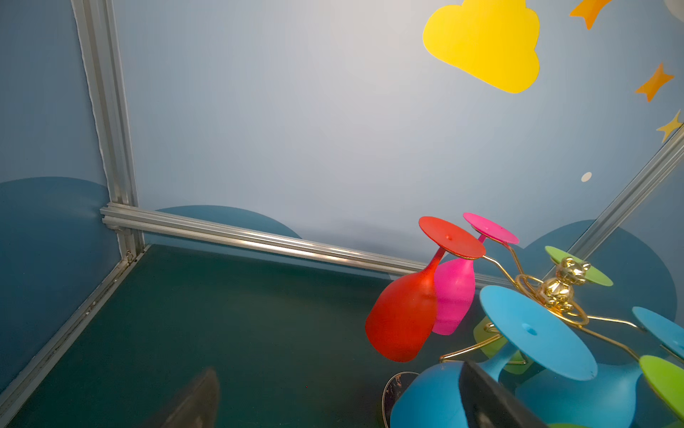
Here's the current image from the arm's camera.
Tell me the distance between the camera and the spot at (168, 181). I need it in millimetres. 487
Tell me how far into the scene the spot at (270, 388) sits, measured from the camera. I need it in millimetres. 370
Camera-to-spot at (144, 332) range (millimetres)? 376
